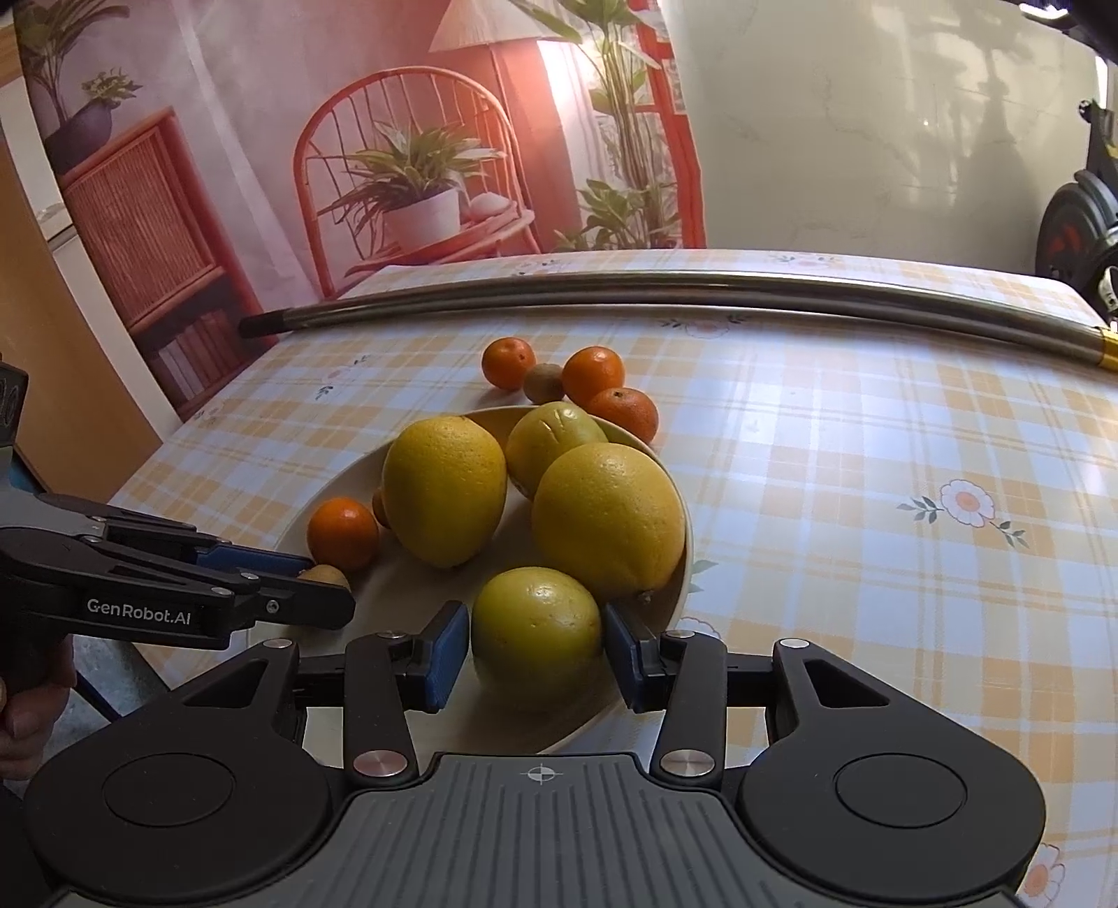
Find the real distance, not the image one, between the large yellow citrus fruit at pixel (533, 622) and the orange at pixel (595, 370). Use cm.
19.1 centimeters.
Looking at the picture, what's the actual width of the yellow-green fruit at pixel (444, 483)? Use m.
0.052 meters.
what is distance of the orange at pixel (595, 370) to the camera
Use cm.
28.7 centimeters.
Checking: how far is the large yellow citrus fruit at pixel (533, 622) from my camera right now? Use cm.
12.8 centimeters.
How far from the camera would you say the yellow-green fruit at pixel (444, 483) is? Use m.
0.199 meters.
